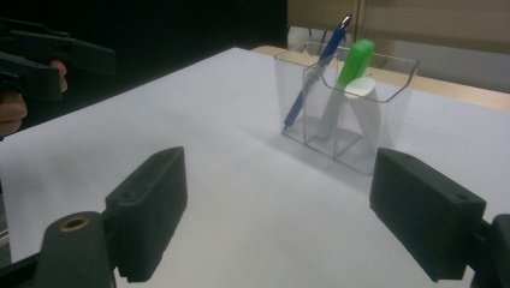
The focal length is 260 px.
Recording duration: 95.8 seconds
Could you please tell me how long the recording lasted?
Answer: 95.8 seconds
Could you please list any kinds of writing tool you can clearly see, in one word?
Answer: Pen
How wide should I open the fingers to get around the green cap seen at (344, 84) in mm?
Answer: 19 millimeters, roughly.
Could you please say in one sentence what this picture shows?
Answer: A clear plastic container holding a blue pen, a green-topped item and a white item stands on a white surface, with dark gripper fingers in the foreground.
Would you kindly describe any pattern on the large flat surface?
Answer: It looks plain, with no clear pattern.
